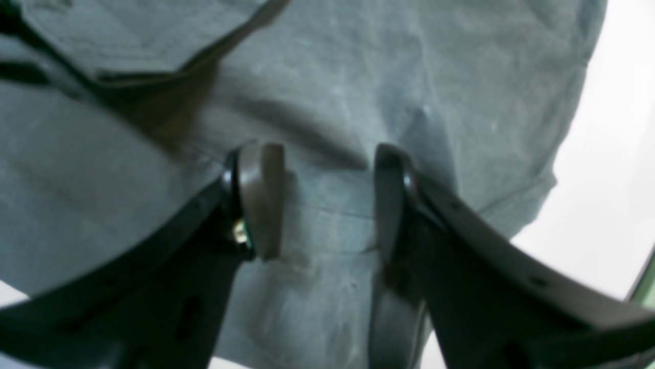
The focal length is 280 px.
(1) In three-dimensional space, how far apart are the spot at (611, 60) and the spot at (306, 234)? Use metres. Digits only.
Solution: 0.214
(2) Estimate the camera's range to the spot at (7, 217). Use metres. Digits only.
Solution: 0.118
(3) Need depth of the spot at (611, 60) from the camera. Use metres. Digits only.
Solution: 0.170
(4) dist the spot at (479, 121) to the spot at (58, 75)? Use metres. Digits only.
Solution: 0.189
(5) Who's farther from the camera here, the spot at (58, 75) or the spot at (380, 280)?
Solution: spot at (380, 280)
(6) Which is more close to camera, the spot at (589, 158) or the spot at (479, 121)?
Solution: spot at (479, 121)
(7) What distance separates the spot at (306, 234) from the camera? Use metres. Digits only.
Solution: 0.131
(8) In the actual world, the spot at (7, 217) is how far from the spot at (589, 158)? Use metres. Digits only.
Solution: 0.319
